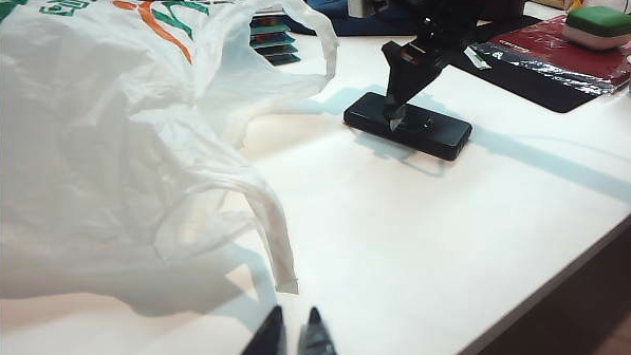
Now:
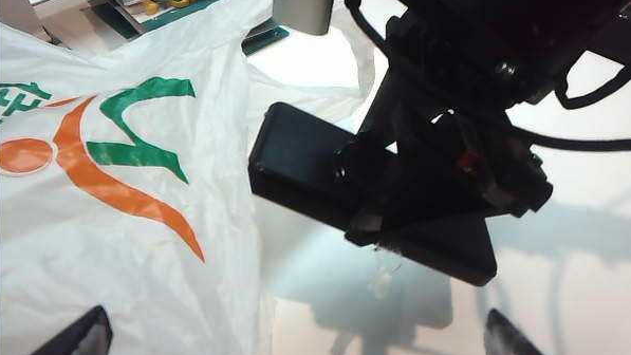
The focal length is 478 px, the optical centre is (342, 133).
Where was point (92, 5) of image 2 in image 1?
hidden
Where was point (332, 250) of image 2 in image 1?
[283, 163]
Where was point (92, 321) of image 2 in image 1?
on the gripper
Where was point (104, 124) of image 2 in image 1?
[161, 7]
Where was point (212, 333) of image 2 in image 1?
[185, 78]
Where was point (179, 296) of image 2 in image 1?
[174, 62]
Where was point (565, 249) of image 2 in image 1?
[443, 188]
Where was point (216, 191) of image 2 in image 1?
[205, 46]
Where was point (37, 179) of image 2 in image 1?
[128, 12]
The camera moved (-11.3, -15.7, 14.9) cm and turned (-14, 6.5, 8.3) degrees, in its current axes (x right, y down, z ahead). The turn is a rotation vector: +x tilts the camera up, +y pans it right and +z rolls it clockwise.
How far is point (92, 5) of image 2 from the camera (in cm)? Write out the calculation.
In image 1: hidden, so can't triangulate
Depth ≈ 53.5 cm
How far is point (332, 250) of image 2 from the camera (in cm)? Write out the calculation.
In image 1: (283, 163)
Lens distortion: small
Corrected for the turn = (283, 163) rotated by (14, -6.5, -8.3) degrees = (222, 58)
Disparity in y = 58 - 250 = -192 px
Pixels from centre = 58 - 133 = -75 px
Depth = (focal length × move down - pixels from centre × move ahead) / disparity = (478 × (-15.7) - (-75) × 14.9) / (-192) = (-7504.6 - (-1117.5)) / (-192) = -6387.1 / (-192) = 33.3 cm
